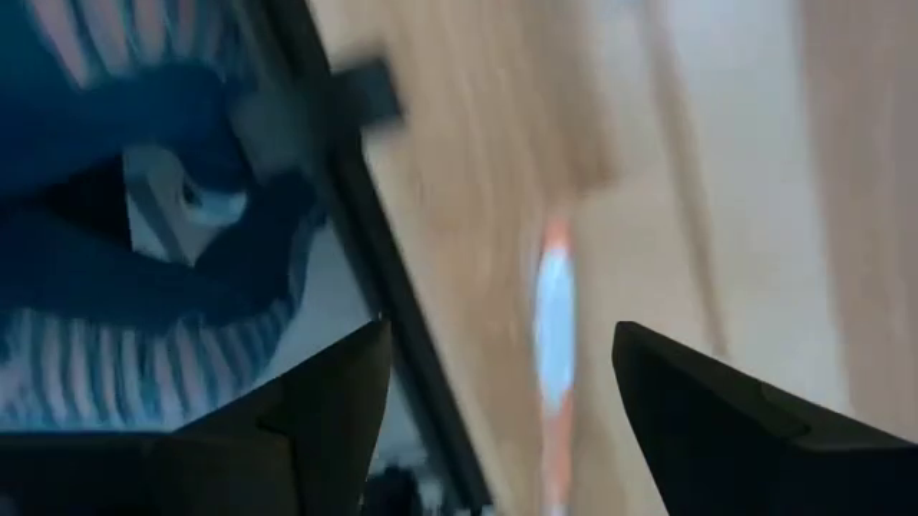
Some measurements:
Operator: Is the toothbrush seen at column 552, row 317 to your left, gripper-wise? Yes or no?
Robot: no
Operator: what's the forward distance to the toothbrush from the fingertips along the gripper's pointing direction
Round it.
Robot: about 2 inches
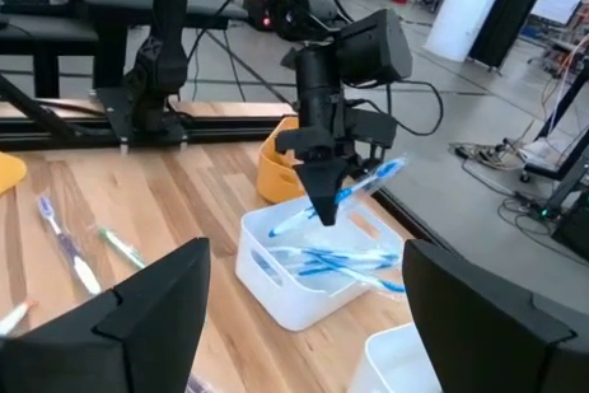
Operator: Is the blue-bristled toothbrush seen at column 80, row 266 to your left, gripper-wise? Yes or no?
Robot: yes
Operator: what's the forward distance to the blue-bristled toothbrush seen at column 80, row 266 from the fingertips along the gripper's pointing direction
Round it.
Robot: about 12 inches
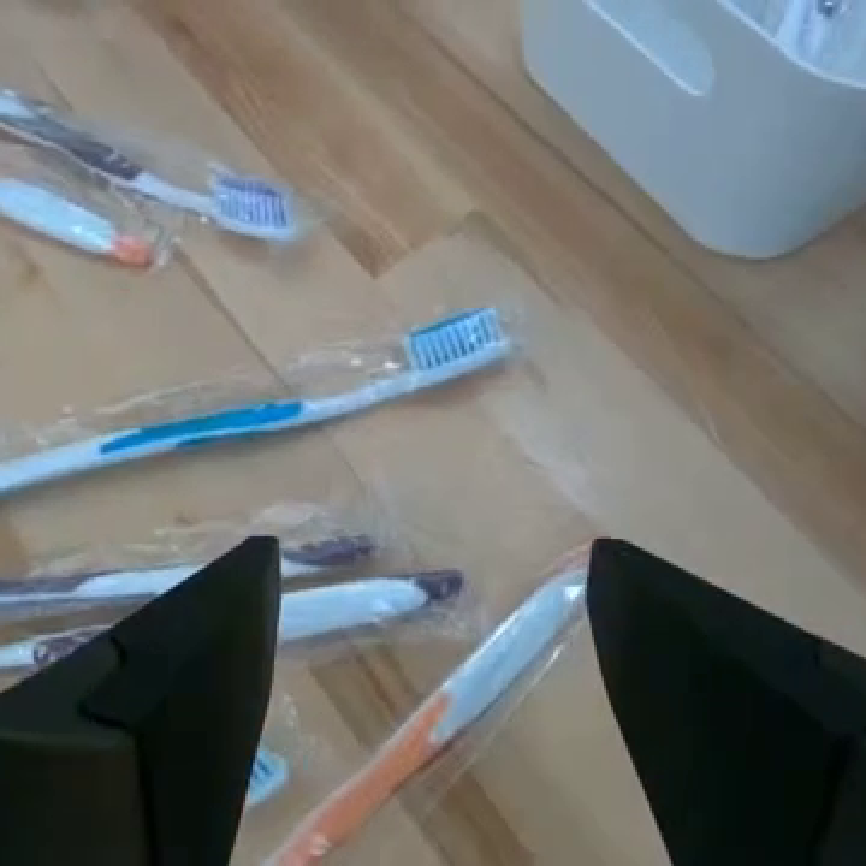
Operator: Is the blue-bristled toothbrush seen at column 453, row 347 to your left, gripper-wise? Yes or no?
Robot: no
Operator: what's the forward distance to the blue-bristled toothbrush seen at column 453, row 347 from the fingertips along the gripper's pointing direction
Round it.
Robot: about 5 inches
